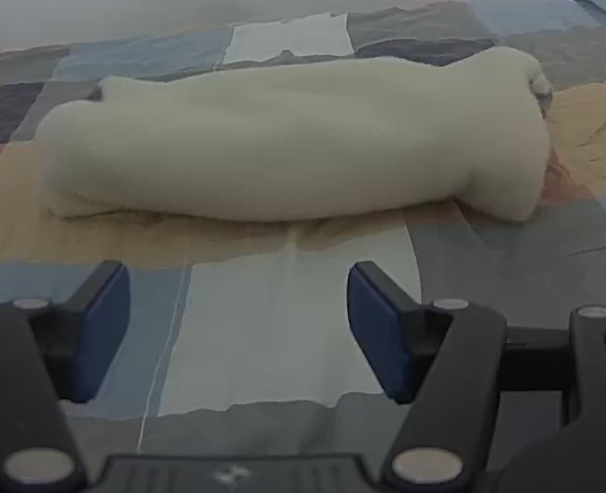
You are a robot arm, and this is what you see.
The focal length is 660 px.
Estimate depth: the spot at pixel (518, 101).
513 mm
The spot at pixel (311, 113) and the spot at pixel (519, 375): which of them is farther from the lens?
the spot at pixel (311, 113)
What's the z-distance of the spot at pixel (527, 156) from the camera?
491 mm
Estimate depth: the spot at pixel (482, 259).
485 mm
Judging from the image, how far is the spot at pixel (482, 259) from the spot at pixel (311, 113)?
190 mm
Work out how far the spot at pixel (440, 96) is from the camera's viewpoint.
538 mm
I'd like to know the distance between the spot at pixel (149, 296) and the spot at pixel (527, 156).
311 mm
